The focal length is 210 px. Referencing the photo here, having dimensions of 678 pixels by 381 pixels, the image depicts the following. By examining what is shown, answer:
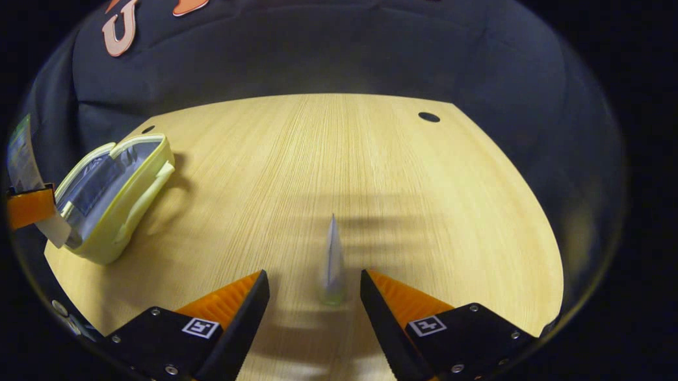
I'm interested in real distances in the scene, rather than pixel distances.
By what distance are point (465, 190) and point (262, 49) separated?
54.8 cm

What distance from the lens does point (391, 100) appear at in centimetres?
48.1

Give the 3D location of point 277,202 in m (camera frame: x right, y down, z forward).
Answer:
(-0.076, 0.017, 0.252)

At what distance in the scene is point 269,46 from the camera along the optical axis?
0.374m

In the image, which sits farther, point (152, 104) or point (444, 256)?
point (152, 104)

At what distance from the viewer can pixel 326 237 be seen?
216mm

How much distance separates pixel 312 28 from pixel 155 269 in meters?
0.590

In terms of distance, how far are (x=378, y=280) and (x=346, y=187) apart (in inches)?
6.25

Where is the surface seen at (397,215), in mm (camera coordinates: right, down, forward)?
(69, 33, 237)

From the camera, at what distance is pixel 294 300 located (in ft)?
0.542

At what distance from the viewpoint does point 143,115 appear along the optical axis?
49.6cm

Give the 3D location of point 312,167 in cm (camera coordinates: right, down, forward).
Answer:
(-3.8, -3.8, 29.9)

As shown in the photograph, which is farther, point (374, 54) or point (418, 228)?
point (374, 54)

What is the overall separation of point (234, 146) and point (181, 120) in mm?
325

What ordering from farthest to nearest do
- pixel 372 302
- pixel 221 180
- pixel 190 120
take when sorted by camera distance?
pixel 190 120 → pixel 221 180 → pixel 372 302

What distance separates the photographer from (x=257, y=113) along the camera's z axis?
1.461ft

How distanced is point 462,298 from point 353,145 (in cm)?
29.5

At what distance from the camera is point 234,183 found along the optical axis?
277 millimetres

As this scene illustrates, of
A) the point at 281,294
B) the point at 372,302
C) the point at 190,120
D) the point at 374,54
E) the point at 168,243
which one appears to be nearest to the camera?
the point at 372,302

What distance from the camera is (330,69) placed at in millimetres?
445

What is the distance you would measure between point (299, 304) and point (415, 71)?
23.10 inches

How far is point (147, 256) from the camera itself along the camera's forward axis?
171 millimetres

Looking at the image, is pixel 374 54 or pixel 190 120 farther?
pixel 190 120
